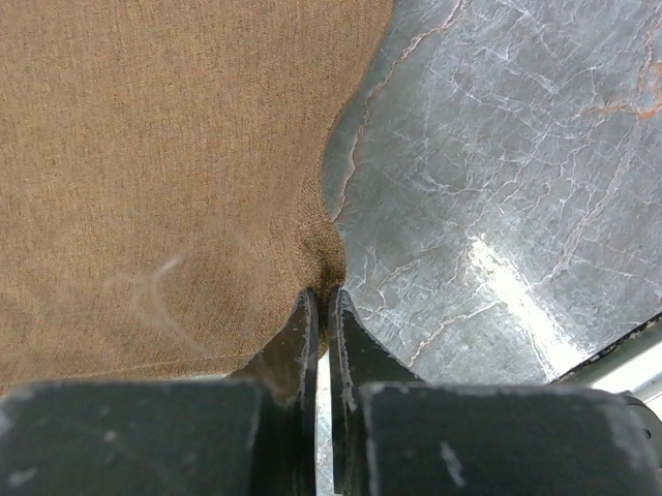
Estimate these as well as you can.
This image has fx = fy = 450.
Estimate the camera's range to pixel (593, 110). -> about 7.9 inches
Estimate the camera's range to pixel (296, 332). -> about 4.1 inches
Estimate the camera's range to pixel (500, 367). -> about 8.6 inches
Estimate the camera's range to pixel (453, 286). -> about 8.7 inches
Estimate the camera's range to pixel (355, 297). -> about 9.1 inches
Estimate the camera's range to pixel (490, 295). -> about 8.5 inches
